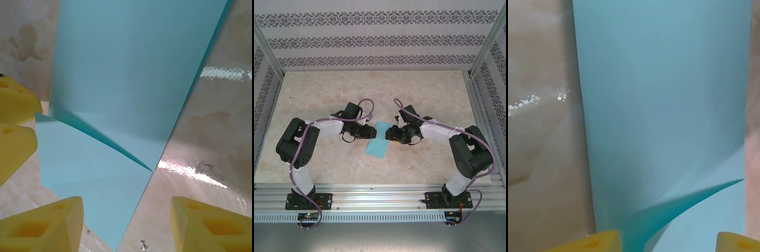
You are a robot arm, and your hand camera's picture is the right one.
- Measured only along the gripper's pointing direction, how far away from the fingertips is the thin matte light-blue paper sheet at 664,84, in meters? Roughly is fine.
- 0.05 m.
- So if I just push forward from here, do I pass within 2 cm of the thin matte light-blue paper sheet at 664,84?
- No.
